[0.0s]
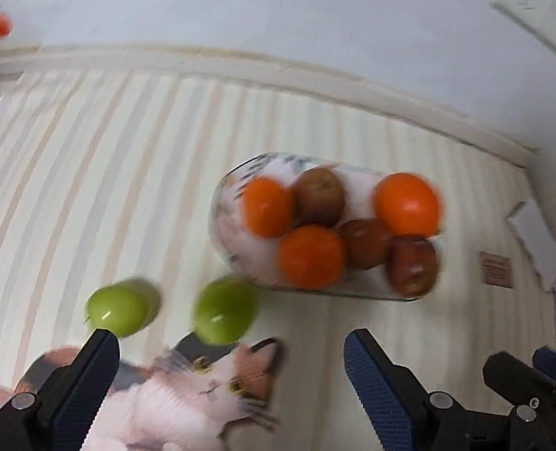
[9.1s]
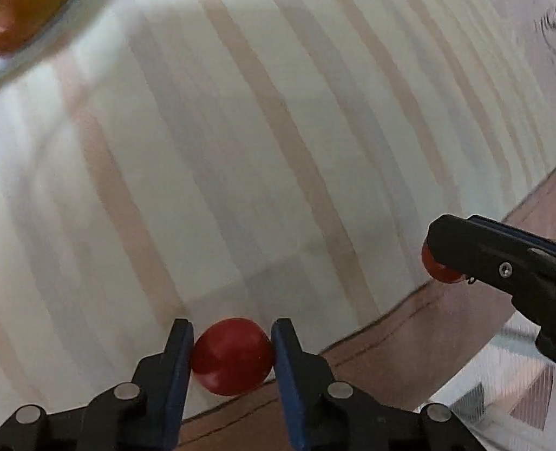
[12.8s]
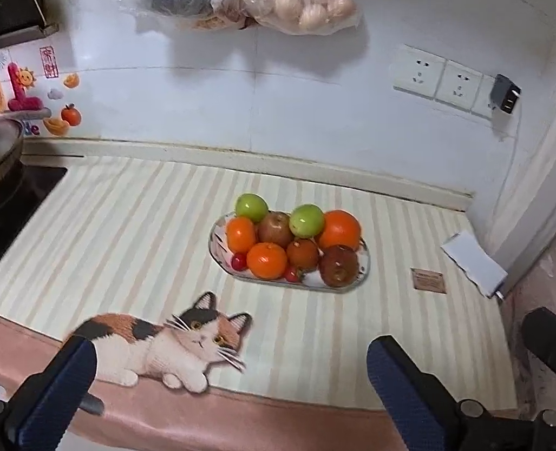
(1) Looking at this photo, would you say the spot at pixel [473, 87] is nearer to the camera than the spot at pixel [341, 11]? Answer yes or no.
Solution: no
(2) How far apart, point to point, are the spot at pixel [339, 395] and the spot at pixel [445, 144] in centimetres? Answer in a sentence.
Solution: It's about 55.3 centimetres.
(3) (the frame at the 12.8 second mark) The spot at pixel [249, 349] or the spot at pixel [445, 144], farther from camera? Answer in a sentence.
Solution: I'd go with the spot at pixel [445, 144].
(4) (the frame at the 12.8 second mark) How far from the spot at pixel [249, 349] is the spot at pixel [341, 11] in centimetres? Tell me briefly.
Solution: Straight line: 52.6 centimetres.
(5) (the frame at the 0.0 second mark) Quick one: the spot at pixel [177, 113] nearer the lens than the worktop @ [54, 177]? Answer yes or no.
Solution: no
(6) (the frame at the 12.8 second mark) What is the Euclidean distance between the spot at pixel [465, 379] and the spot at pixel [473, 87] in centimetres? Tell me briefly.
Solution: Approximately 53.7 centimetres.
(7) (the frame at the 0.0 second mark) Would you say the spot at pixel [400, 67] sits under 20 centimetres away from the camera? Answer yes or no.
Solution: no
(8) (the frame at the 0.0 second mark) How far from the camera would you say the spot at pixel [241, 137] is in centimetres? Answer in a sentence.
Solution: The camera is 42.4 centimetres from the spot at pixel [241, 137].
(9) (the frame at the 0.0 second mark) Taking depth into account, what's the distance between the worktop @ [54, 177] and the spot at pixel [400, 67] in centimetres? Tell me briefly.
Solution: Close to 50.1 centimetres.
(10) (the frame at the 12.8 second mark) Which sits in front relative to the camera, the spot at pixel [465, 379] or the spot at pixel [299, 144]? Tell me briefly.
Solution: Going with the spot at pixel [465, 379].
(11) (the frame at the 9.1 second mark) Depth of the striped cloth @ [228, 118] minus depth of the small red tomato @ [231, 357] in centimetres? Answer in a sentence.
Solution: The striped cloth @ [228, 118] is 4.2 centimetres farther back.
